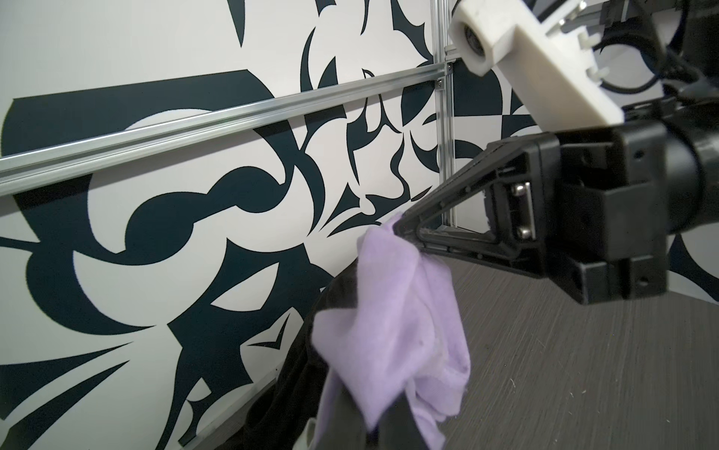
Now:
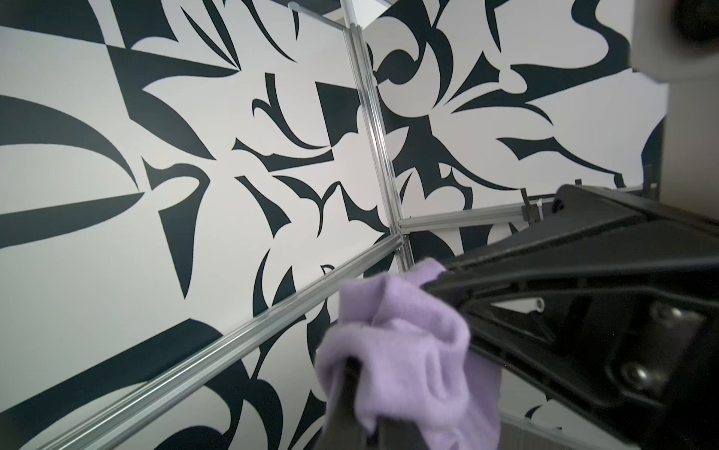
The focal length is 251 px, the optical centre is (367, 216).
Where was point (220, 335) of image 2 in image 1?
[272, 97]
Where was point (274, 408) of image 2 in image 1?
[318, 183]
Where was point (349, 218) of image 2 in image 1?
[394, 27]
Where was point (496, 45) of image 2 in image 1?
out of view
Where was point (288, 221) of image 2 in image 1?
[333, 2]
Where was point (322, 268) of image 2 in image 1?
[364, 72]
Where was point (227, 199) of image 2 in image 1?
out of view
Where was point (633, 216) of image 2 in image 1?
moved
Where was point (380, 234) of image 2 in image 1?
[423, 60]
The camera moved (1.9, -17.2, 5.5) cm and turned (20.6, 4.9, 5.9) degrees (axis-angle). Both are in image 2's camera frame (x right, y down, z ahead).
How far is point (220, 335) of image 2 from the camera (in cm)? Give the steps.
Match in image 1: (272, 97)
Lens distortion: small, but non-square pixels can throw off triangulation
Depth ≈ 36.8 cm
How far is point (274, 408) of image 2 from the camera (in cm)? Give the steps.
Match in image 1: (318, 183)
Lens distortion: small, but non-square pixels can throw off triangulation
Depth ≈ 42.1 cm
